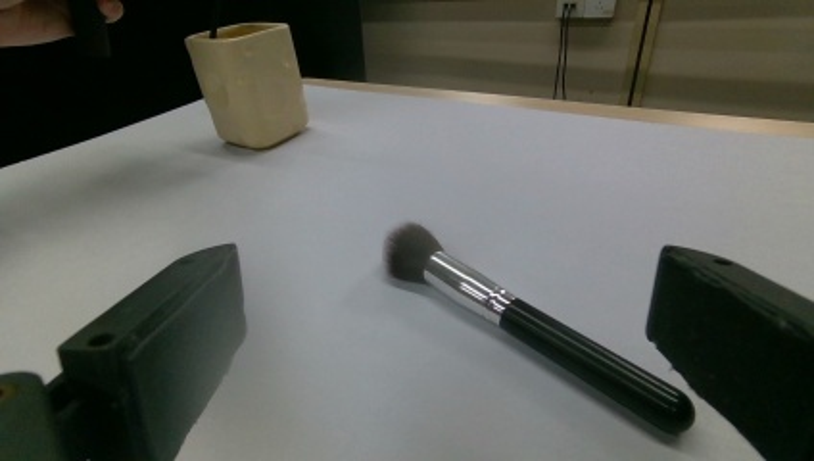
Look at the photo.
From the makeup brush at (419, 264) to the cup at (244, 62) it is 276 millimetres.
The distance from the camera to the makeup brush at (419, 264) is 228 millimetres.
In reality, the brush handle at (626, 383) is 15 millimetres wide.
Edge to edge, the cup spans 94 millimetres.
Measured from the camera, the cup is 380 millimetres away.
